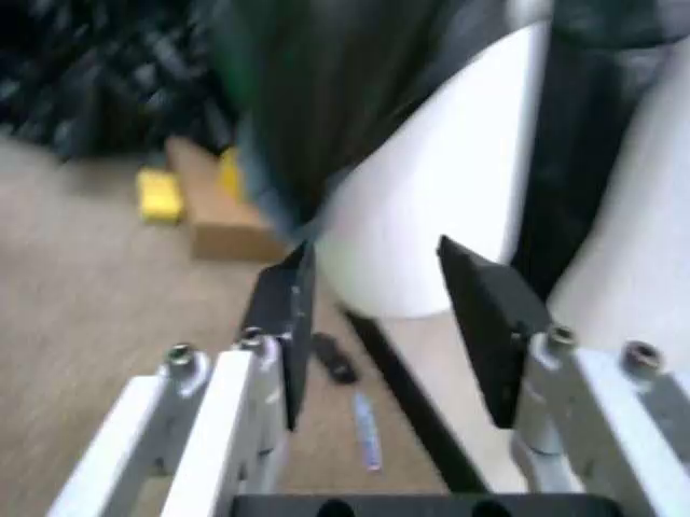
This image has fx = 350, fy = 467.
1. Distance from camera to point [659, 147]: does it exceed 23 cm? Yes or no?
Yes.
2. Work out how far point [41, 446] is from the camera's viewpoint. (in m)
0.343 m.
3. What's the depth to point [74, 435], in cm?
36.0 cm.
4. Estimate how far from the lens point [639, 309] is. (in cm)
35.4 cm.
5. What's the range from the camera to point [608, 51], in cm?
33.1 cm.
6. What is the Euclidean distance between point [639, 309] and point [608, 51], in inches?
7.6 in.
